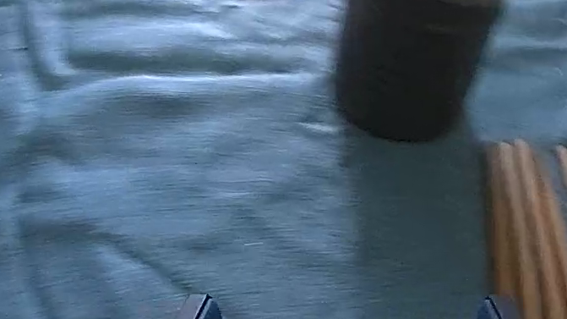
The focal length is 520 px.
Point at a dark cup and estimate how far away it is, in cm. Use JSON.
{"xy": [417, 19], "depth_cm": 20.1}
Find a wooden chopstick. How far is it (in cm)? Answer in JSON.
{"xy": [502, 245], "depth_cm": 22.1}
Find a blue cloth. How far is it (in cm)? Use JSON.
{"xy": [111, 130], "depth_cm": 23.9}
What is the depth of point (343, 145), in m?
0.251
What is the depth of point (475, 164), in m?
0.255
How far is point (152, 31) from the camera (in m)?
0.293
